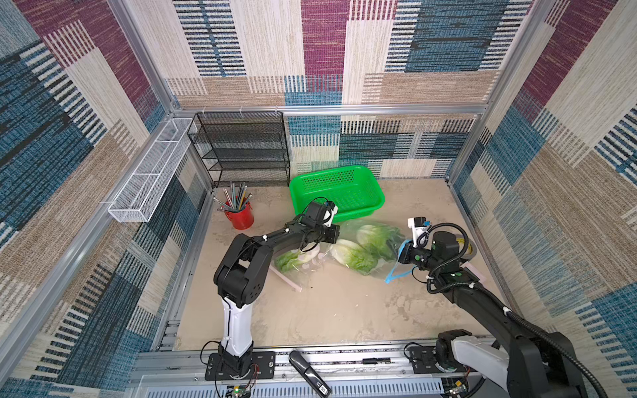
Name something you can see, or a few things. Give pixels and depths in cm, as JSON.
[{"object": "green plastic basket", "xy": [352, 190], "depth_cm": 119.0}, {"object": "red pencil cup", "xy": [243, 219], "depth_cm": 106.0}, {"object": "coloured pencils bundle", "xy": [240, 201], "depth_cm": 102.4}]
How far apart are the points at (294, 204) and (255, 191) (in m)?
0.276
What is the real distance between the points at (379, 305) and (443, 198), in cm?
60.2
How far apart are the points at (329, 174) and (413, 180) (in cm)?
42.6
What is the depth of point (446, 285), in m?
0.629
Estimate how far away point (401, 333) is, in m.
0.808
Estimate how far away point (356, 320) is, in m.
0.832
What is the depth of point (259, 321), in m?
0.832
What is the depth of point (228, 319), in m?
0.576
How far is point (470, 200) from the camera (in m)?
1.118
